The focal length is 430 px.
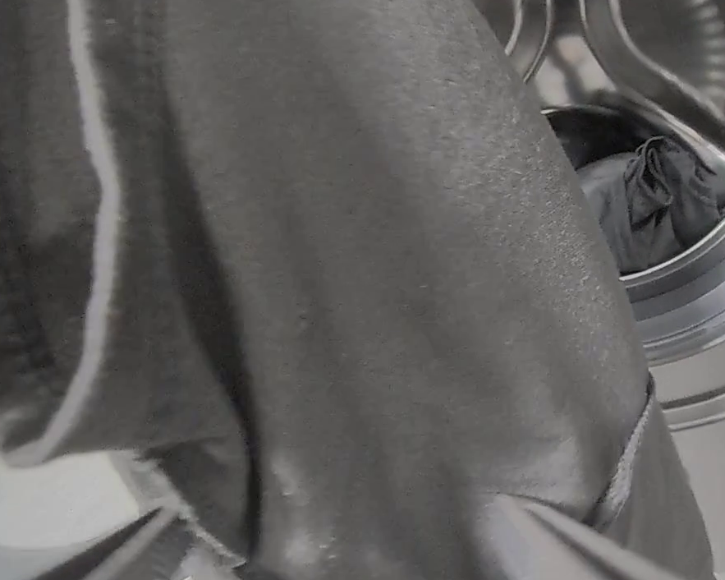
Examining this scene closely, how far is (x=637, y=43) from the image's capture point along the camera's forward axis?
1.199ft

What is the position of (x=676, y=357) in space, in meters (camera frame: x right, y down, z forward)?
(0.206, 0.045, 0.244)

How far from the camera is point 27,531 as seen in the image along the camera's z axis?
31.88 inches

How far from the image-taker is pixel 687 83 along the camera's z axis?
366mm

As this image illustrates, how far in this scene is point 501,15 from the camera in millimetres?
420

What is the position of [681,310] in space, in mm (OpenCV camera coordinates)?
(207, 15, 243)

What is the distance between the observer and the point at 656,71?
0.37m

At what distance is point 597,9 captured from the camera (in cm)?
36.6

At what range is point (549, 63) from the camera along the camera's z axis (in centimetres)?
42.3

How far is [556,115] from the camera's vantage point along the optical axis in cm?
45.7

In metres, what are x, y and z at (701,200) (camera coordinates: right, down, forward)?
(0.254, -0.065, 0.268)

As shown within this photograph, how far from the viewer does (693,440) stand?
0.851ft
